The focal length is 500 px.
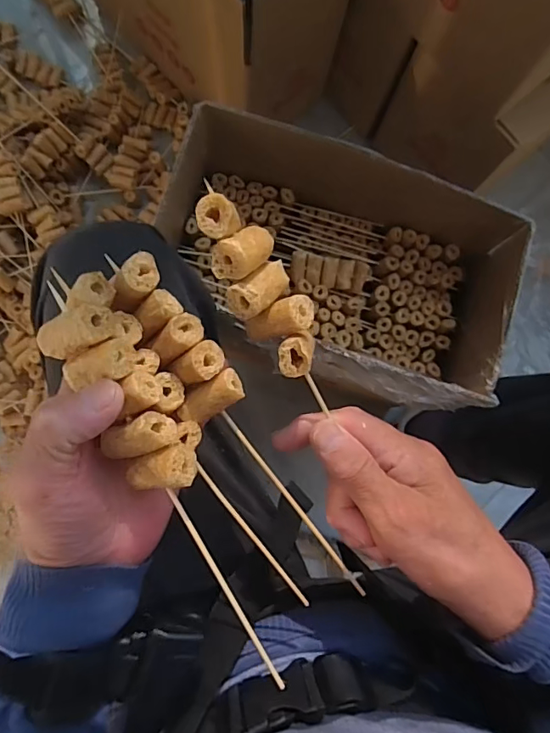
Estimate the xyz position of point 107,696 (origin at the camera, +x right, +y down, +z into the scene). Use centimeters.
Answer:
(-9.2, 18.1, 27.4)

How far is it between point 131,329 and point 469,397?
36.6 centimetres

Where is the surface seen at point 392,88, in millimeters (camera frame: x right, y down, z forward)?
(173, -409, 735)

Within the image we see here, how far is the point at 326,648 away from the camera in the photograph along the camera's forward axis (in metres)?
0.319

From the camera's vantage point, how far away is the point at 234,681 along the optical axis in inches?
12.16

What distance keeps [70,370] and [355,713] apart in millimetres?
241

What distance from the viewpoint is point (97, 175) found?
30.90 inches

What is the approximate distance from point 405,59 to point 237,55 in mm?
238

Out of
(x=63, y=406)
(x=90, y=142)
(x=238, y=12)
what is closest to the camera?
(x=63, y=406)

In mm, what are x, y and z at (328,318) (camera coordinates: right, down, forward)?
(62, -56, 583)

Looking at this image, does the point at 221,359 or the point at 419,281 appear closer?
the point at 221,359

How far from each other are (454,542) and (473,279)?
470 mm

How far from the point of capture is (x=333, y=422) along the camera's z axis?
0.275 m

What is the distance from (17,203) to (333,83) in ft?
1.714

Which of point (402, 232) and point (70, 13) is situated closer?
point (402, 232)

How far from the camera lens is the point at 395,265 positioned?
23.91 inches

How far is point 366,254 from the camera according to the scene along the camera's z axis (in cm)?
63.1

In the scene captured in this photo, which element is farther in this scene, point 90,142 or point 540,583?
point 90,142

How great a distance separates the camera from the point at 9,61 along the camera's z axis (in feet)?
2.642

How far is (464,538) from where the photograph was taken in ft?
0.819

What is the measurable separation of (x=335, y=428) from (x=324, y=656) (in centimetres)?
15.0

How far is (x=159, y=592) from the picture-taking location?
12.63 inches

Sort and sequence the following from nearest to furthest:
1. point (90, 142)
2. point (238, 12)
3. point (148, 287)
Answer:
point (148, 287) < point (238, 12) < point (90, 142)
